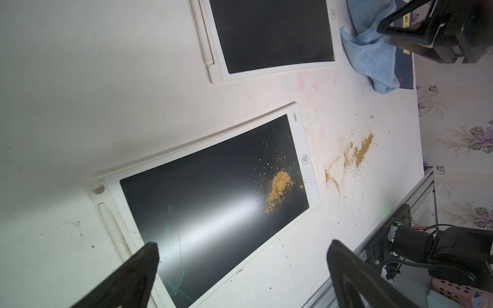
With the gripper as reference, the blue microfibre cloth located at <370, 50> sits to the right.
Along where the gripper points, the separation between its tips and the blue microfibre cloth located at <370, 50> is 28.6cm.
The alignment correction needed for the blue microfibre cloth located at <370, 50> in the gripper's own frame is 22.6cm to the right and 10.0cm up.
